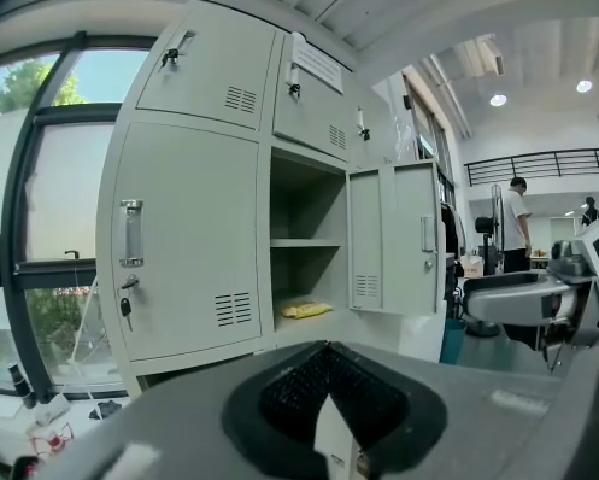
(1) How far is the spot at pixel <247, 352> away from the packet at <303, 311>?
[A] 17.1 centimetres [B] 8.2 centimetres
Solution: [A]
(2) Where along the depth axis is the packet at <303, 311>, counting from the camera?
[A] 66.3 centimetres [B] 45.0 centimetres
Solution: [B]
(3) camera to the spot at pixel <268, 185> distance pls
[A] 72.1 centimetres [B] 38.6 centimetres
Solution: [B]
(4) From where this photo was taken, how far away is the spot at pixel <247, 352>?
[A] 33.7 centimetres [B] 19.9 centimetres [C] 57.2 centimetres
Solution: [A]
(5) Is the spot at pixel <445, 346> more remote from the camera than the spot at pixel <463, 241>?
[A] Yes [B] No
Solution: [B]
